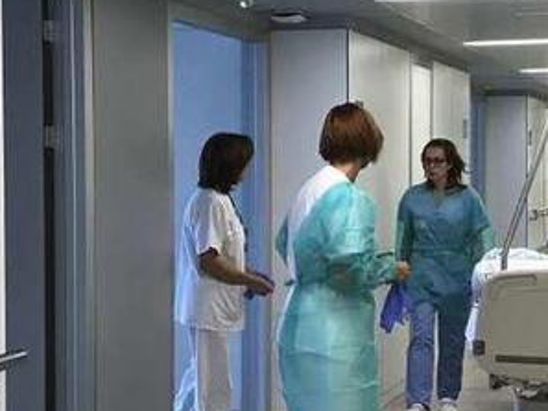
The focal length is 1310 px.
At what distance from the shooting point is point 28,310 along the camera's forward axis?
15.5ft

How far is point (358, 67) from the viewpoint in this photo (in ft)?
22.2

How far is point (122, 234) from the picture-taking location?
5005 mm

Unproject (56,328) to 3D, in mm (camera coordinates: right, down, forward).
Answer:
(-772, 440, 4723)

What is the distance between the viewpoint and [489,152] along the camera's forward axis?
1312 centimetres

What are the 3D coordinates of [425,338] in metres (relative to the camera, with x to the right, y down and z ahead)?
(0.78, 0.69, 6.73)

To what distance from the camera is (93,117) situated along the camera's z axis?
475cm

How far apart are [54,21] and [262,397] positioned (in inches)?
106

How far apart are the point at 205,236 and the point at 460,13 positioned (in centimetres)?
198

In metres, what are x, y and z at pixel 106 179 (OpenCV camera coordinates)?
(-0.61, -0.09, 4.87)

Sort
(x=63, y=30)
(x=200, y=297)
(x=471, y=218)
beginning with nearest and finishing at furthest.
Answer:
(x=63, y=30) → (x=200, y=297) → (x=471, y=218)

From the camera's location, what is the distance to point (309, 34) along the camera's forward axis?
6.62 meters

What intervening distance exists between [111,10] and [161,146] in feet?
2.25

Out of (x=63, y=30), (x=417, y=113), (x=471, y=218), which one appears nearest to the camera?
(x=63, y=30)

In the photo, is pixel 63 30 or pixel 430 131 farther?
pixel 430 131

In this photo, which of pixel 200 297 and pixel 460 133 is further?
pixel 460 133

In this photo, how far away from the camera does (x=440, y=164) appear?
648 centimetres

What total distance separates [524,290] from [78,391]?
6.43 feet

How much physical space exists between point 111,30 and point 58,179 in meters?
0.61

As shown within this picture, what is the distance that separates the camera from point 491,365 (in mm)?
5584

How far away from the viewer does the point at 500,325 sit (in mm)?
5555

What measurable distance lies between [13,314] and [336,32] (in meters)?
2.52

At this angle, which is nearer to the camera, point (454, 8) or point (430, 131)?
point (454, 8)
